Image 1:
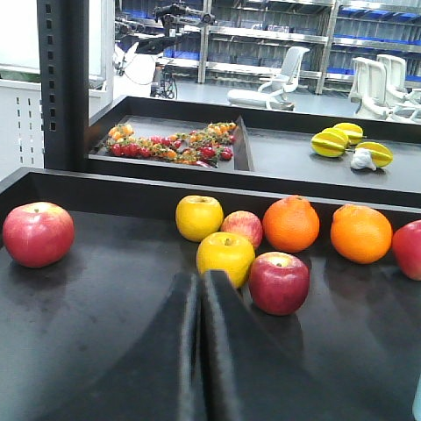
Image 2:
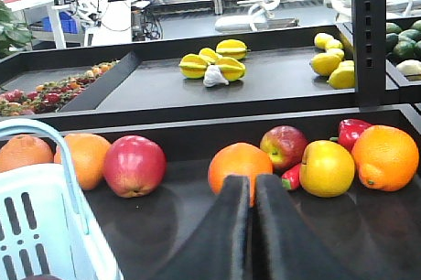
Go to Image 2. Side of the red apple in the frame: left.
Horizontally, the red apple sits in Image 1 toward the right.
